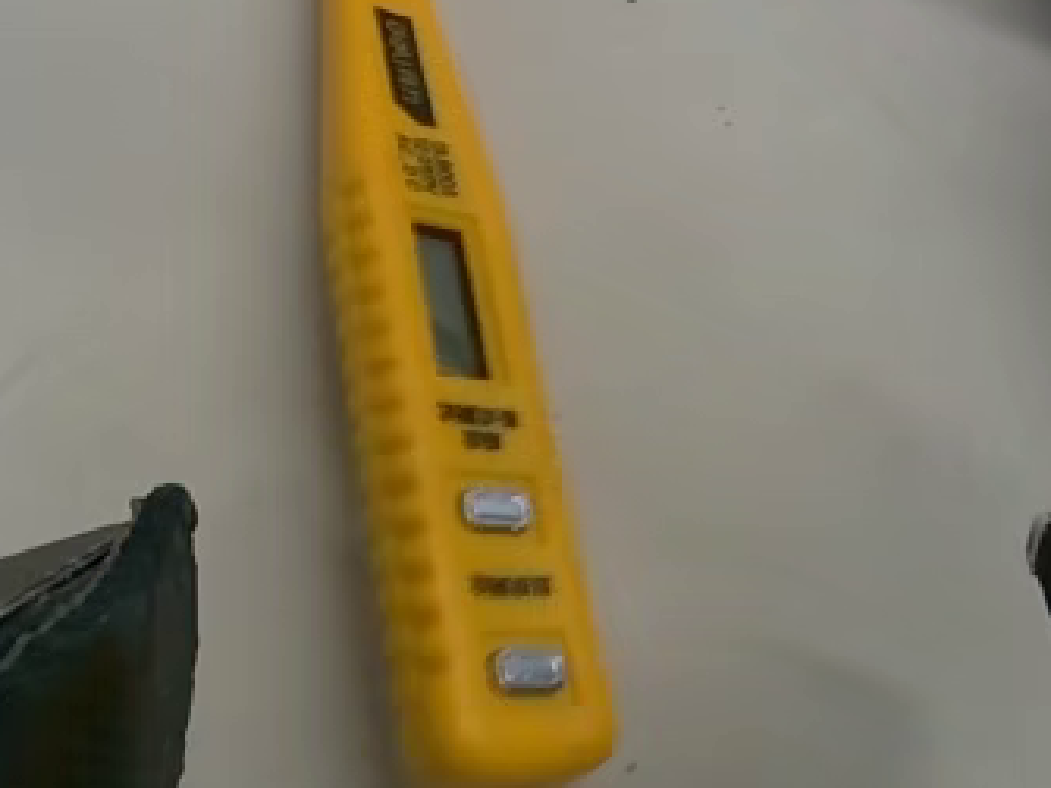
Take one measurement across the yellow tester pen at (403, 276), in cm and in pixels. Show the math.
Real size ≈ 1.8 cm
Endpoints: (328, 288), (514, 260)
Size in the image = √((514 − 328)² + (288 − 260)²) = 188 px
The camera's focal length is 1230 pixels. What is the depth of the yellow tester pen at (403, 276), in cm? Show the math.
Depth = focal length × real size ÷ size in the image = 1230 × 1.8 ÷ 188 = 11.8 cm
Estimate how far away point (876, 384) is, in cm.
12.5
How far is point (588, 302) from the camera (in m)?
0.122
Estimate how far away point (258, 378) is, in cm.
11.1
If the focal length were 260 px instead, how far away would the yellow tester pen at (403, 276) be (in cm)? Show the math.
Depth = focal length × real size ÷ size in the image = 260 × 1.8 ÷ 188 = 2.5 cm
